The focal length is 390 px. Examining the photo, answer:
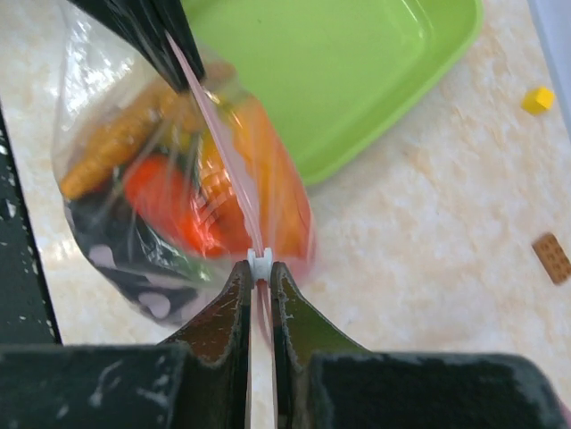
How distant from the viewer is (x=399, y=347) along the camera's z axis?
1.543ft

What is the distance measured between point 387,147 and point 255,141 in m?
0.350

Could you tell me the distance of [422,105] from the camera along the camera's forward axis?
510 millimetres

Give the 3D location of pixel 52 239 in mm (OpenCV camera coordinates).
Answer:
(-242, 25, 391)

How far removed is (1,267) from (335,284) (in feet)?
1.163

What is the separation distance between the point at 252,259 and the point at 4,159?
1.237ft

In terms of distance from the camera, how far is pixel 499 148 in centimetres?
53.2

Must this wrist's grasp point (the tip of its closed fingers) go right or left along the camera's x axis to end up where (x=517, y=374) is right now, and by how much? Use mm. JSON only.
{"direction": "right", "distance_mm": 28}

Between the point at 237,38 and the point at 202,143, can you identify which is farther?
the point at 237,38

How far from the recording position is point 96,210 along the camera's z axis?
225 mm

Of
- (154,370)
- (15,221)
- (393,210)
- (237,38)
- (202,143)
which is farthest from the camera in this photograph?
(393,210)

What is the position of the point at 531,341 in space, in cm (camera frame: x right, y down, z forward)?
(32.7, 16.9, 51.5)

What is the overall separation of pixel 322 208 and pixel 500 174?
0.857 ft

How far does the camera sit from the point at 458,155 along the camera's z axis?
20.29 inches

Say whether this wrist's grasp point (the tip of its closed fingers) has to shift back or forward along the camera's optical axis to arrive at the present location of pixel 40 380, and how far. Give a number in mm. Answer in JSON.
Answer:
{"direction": "back", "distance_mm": 118}

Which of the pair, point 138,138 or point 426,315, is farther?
point 426,315

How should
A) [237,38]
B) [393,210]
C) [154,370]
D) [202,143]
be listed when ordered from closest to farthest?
[154,370]
[202,143]
[237,38]
[393,210]

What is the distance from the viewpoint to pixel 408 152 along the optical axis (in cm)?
49.8

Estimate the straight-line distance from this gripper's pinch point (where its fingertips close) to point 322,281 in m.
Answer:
0.316

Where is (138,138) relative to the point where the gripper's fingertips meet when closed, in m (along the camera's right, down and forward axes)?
(-0.069, -0.062, 0.052)

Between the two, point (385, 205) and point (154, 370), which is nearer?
point (154, 370)

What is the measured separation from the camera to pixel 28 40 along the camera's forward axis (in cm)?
40.4

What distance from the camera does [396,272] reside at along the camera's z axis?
1.571 ft

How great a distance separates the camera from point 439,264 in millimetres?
494

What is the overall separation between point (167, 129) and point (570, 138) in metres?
0.611

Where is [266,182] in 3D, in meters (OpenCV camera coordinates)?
(-0.009, -0.014, 0.174)

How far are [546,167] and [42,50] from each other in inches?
25.77
